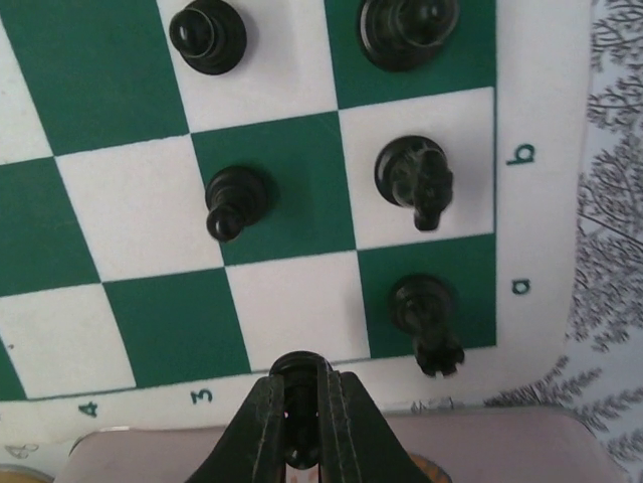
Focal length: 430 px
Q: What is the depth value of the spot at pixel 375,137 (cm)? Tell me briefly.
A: Depth: 10.7 cm.
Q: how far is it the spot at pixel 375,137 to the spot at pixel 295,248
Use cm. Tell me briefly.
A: 3.6 cm
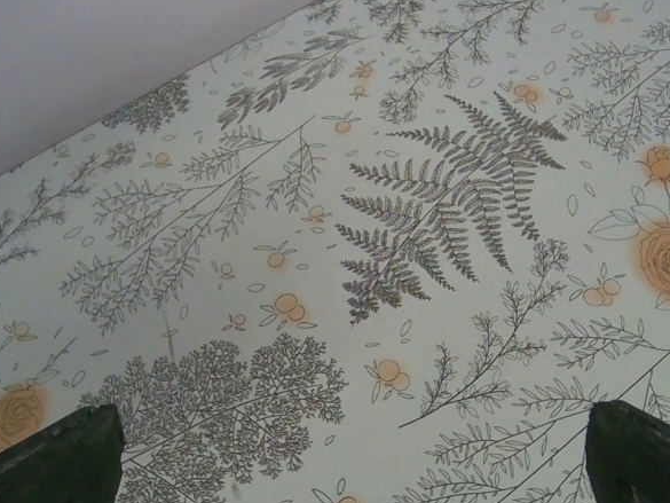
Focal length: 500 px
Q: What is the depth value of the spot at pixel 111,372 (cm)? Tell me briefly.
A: Depth: 24.3 cm.
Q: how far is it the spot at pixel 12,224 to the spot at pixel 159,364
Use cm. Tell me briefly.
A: 12.7 cm
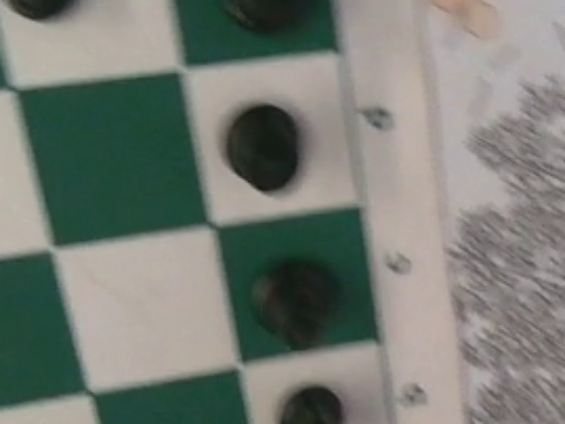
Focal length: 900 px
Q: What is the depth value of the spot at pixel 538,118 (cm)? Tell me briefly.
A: Depth: 23.0 cm.
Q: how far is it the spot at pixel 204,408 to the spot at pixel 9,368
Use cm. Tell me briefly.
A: 4.7 cm
